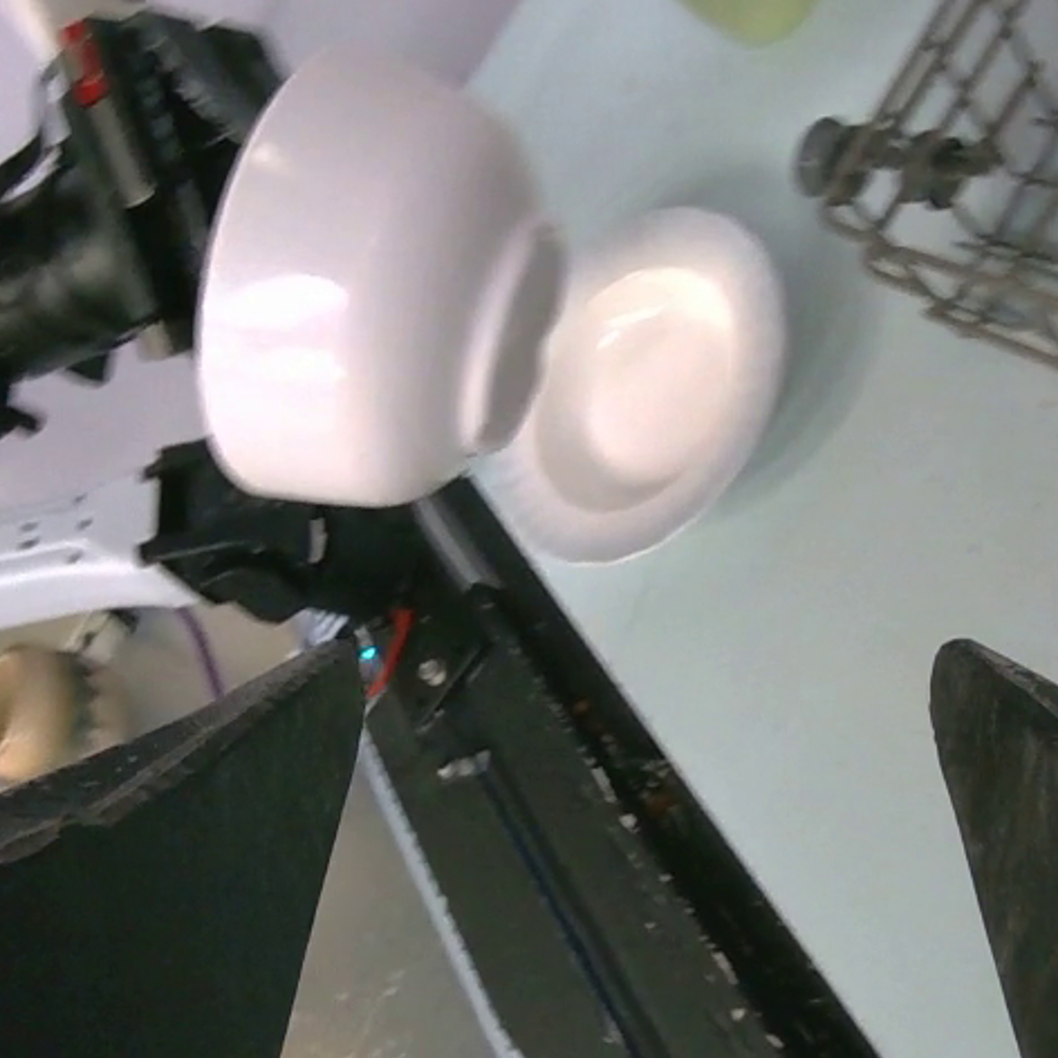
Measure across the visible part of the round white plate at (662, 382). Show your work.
True size ~ 18.0 cm
Edge pixels: (570, 561), (730, 220)
Size in pixels = sqrt((730 - 570)**2 + (561 - 220)**2) = 377 px
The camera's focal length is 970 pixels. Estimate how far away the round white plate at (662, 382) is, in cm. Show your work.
Depth = focal length * true size / size in pixels = 970 * 18.0 / 377 = 46.3 cm
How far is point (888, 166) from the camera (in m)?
0.357
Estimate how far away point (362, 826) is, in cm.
56.8
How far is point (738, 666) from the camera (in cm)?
43.4
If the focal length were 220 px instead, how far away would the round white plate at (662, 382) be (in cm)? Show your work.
Depth = focal length * true size / size in pixels = 220 * 18.0 / 377 = 10.5 cm
